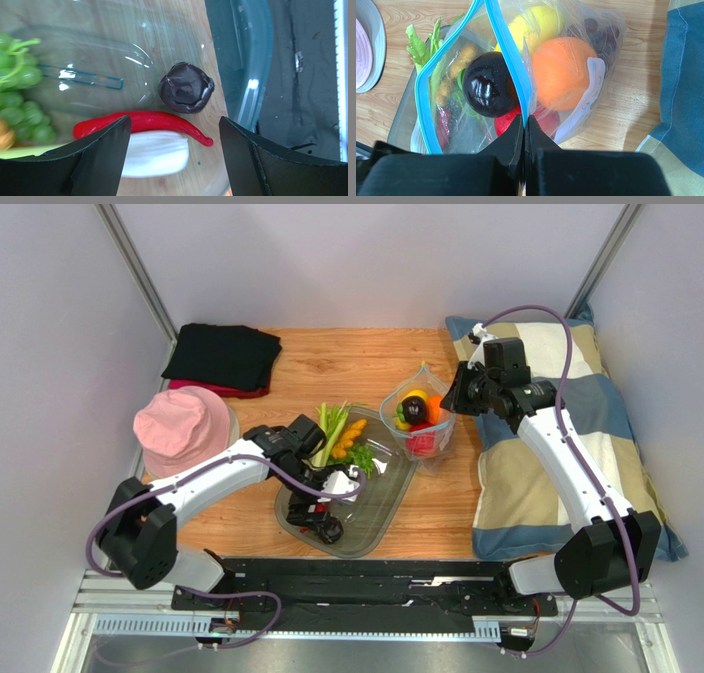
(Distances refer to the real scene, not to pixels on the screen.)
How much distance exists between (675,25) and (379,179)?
0.290 m

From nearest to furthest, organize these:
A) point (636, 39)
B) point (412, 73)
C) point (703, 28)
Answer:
point (703, 28) → point (636, 39) → point (412, 73)

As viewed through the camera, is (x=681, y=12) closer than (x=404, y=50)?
Yes

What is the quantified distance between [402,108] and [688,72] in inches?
22.39

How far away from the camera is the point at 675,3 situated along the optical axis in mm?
220

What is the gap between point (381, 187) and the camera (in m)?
0.031

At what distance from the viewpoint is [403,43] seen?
472 mm

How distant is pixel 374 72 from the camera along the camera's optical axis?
50.5cm

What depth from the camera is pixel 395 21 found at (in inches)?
18.65

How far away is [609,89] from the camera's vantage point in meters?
0.321

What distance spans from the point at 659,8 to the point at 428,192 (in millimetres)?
353

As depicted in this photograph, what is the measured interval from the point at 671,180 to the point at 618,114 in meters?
0.127

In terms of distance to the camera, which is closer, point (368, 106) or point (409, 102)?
point (409, 102)

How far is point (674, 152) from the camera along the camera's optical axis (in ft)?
0.700

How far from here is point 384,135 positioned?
1.791 feet

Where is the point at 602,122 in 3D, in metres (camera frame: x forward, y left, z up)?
(0.331, -0.121, -0.040)

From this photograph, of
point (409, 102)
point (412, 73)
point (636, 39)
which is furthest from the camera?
point (409, 102)

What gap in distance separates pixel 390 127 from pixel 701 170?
2.134 ft

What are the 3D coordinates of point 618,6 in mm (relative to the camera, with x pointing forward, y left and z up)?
(300, -135, 141)

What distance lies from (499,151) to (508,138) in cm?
1.6

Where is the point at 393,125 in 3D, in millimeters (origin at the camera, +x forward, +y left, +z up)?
(506, 363, -72)

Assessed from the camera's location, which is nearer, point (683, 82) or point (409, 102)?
point (683, 82)

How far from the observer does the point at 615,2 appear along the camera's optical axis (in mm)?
301
